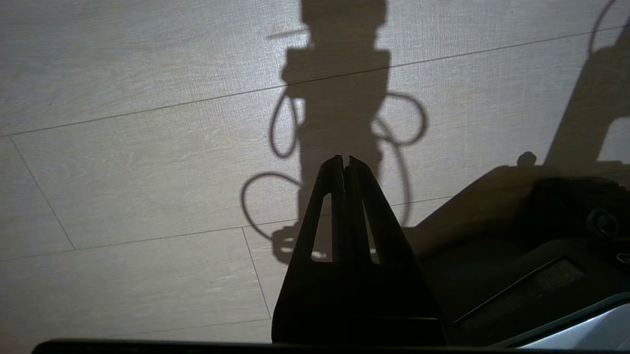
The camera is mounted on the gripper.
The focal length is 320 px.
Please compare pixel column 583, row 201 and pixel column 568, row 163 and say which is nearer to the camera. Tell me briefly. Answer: Pixel column 583, row 201, by the look of it.
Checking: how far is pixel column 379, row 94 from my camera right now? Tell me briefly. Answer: Maybe 41.8 cm.
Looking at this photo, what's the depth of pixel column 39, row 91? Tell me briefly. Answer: Somewhere near 42.3 cm.
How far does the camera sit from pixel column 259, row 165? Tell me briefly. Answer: 46.0 cm, roughly.
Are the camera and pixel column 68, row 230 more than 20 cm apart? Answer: Yes
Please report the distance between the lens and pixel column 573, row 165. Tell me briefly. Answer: Close to 45.5 cm.
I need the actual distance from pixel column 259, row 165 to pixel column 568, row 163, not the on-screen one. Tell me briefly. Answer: ~44.1 cm
